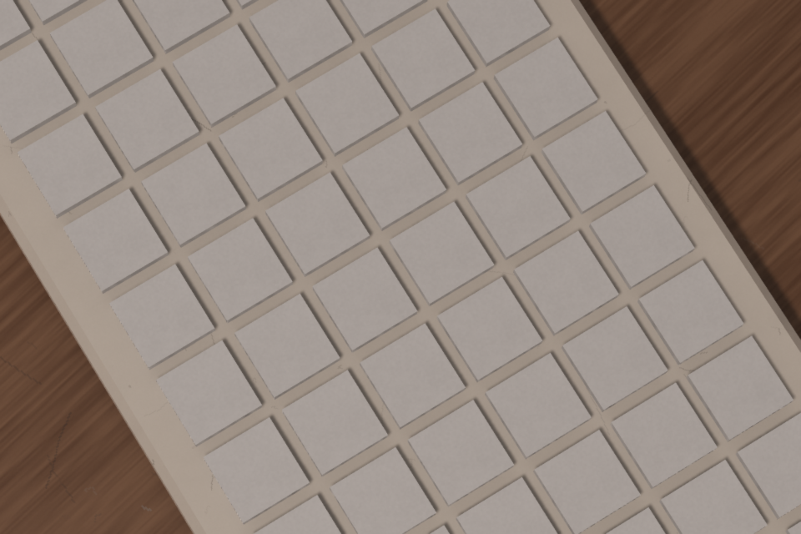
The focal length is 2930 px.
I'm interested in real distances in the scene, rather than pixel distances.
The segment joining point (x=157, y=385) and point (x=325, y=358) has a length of 3.6 centimetres.
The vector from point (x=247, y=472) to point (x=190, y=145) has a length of 7.1 centimetres.
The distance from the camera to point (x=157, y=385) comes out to 61.1 centimetres.
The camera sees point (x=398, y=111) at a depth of 62.5 centimetres.
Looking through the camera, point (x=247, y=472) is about 60.5 centimetres away.
